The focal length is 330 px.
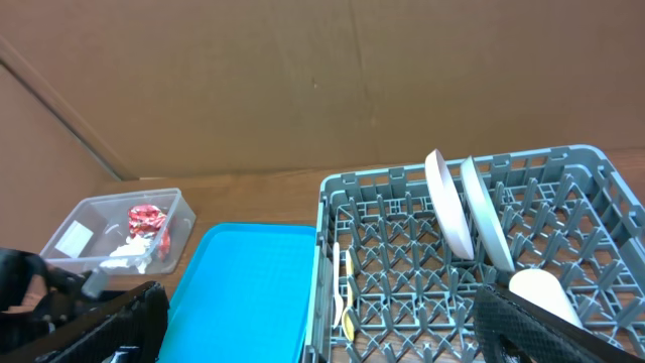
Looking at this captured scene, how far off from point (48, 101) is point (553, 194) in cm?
122.9

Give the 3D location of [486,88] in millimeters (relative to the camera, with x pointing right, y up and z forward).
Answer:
(308, 170, 601)

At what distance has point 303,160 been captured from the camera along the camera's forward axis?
843mm

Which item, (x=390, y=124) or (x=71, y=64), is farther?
(x=71, y=64)

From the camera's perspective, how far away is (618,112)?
59.1cm

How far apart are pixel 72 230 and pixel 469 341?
919 millimetres

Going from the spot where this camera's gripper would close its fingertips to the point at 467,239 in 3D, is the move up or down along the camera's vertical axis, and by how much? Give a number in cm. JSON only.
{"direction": "down", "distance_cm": 5.2}

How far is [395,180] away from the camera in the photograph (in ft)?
2.137

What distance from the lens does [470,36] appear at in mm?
539

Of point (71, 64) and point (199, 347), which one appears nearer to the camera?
point (199, 347)

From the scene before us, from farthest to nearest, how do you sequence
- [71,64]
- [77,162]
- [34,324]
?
[77,162]
[71,64]
[34,324]

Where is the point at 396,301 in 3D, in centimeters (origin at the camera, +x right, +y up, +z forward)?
(13.1, -20.6, 55.2)

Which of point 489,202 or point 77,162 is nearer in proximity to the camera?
point 489,202

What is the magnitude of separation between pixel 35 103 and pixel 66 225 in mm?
371

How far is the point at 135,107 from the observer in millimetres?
823

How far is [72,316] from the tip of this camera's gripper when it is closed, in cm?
49.0

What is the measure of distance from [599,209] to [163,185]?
1044 mm

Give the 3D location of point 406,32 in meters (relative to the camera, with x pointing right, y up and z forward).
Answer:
(0.148, 0.250, 0.553)

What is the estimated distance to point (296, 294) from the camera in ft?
2.039

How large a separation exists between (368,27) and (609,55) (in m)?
0.390

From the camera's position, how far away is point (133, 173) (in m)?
1.059

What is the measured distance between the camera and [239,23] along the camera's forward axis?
0.597m

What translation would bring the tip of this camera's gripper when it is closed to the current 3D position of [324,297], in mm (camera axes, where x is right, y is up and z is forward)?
(8, -161, 449)

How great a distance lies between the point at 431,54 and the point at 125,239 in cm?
83.9

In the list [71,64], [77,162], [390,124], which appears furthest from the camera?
[77,162]

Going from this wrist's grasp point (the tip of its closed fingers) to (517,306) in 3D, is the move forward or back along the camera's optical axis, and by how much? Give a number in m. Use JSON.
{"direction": "back", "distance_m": 0.019}

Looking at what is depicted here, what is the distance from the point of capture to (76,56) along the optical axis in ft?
2.429
